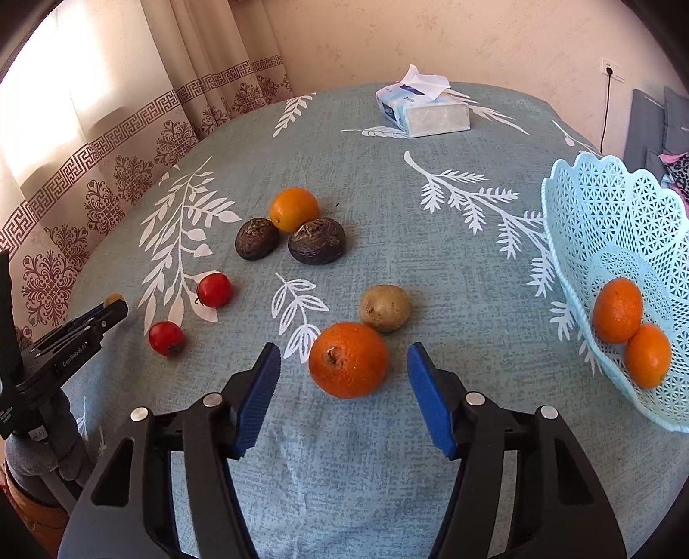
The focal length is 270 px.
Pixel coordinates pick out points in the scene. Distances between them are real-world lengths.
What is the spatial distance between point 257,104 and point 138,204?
53.4 centimetres

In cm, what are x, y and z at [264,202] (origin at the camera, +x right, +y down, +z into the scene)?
(-8.2, -8.5, 26.6)

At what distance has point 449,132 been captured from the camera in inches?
11.04

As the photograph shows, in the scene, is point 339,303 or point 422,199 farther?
point 422,199

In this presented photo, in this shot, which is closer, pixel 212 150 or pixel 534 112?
pixel 534 112

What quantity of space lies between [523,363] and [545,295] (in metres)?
0.052

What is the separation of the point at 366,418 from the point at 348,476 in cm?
3.2

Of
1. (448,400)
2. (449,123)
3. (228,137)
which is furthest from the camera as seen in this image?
(228,137)

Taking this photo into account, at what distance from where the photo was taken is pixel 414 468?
0.097 meters

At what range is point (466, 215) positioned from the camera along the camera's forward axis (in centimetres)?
18.9

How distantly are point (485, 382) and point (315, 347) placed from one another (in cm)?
8.9

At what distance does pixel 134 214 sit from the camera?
344 mm

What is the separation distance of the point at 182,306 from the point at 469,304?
220 mm

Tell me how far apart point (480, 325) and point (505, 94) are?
1.567 ft

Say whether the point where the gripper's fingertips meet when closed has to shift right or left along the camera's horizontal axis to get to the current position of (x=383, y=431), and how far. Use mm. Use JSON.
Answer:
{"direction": "right", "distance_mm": 19}

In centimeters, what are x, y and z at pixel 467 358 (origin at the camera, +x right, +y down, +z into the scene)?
(6.7, 4.1, 12.6)

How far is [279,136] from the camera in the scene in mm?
383

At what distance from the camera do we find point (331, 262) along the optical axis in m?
0.191

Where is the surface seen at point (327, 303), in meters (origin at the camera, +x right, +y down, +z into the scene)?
(-0.009, 0.014, 0.170)

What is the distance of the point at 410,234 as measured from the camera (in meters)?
0.190

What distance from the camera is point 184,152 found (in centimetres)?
51.5

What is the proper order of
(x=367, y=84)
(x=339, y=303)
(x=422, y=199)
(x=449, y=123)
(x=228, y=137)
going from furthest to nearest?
(x=228, y=137), (x=367, y=84), (x=449, y=123), (x=422, y=199), (x=339, y=303)

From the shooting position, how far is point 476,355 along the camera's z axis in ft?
0.412

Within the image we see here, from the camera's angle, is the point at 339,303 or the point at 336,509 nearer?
the point at 336,509

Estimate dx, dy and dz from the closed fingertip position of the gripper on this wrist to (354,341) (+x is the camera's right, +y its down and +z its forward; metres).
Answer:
(0.005, -0.010, -0.013)

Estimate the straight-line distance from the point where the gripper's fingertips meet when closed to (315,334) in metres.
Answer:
0.033

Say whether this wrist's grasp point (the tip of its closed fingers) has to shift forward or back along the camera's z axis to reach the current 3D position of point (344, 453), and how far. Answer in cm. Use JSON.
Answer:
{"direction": "back", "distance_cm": 2.0}
